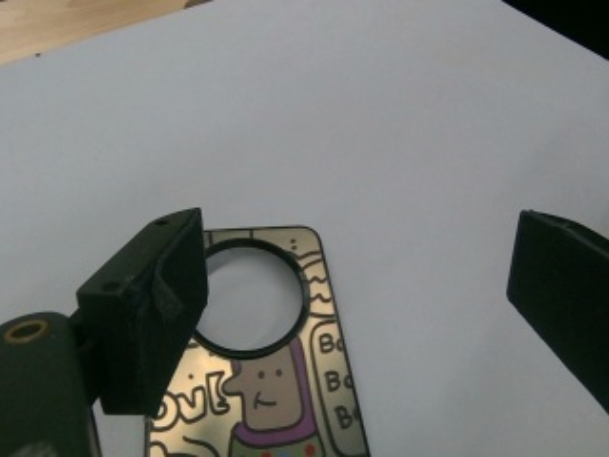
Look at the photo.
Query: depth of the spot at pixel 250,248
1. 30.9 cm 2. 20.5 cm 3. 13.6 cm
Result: 2.
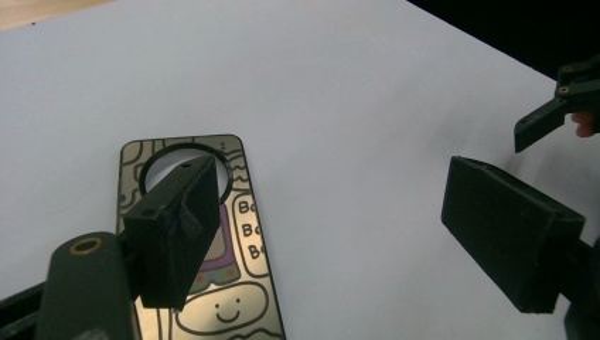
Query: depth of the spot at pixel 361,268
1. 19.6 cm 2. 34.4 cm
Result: 1.
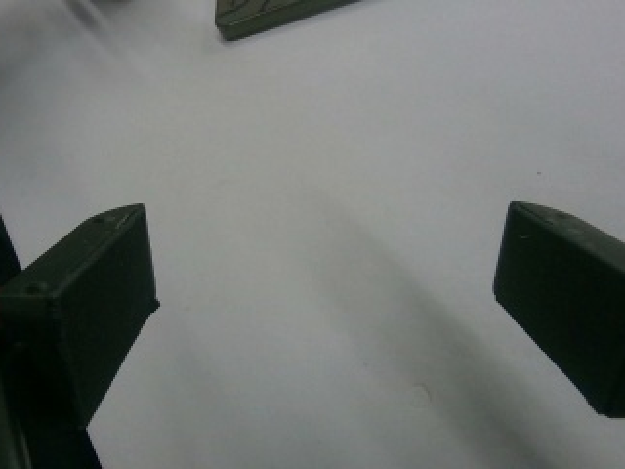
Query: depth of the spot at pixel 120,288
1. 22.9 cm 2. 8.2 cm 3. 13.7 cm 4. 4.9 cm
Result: 2.
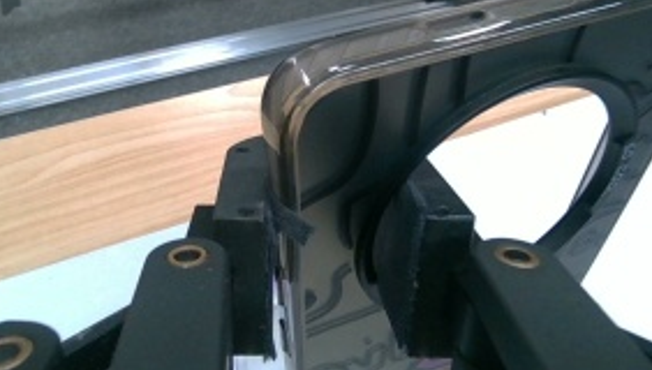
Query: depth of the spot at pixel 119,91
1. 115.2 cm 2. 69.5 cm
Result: 1.
